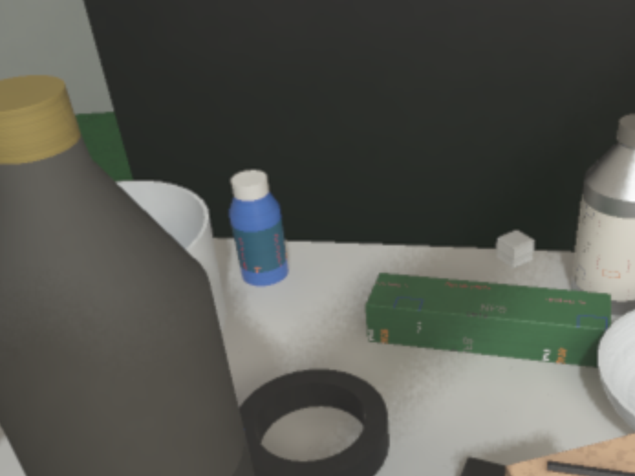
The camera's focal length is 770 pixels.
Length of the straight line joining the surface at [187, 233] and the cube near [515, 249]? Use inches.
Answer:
11.5 in.
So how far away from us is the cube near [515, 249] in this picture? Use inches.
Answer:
26.7 in.
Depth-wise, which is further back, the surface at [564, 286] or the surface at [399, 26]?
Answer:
The surface at [399, 26].
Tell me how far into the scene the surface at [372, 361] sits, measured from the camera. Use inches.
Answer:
23.5 in.
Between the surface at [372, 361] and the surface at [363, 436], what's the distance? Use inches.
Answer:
4.3 in.
